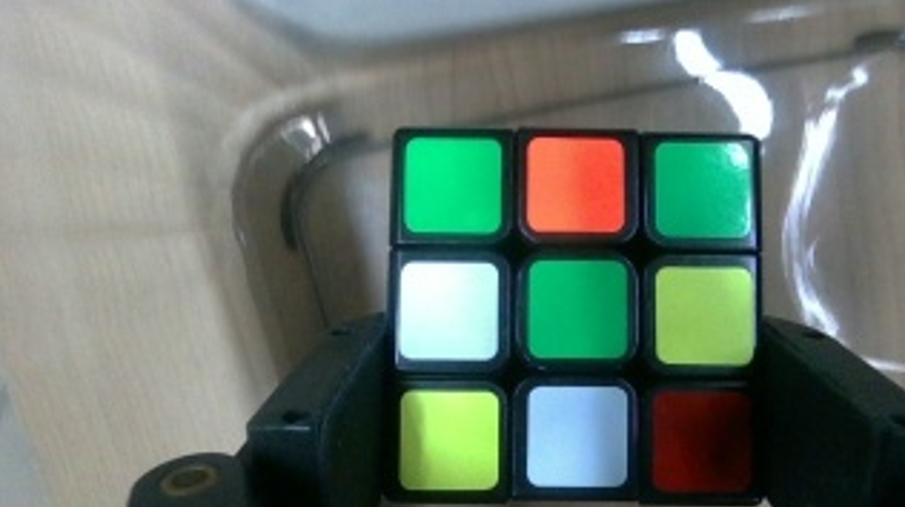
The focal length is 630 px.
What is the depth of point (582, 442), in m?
0.09
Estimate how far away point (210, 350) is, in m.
0.15
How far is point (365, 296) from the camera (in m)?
0.16
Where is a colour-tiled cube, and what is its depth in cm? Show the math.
Location: (577, 259)
Edges: (390, 316), (757, 316)
Size in the image = 757 − 390 = 367 px
Actual size ≈ 5.2 cm
Distance = focal length × actual size ÷ size in the image = 630 × 5.2 ÷ 367 = 8.9 cm
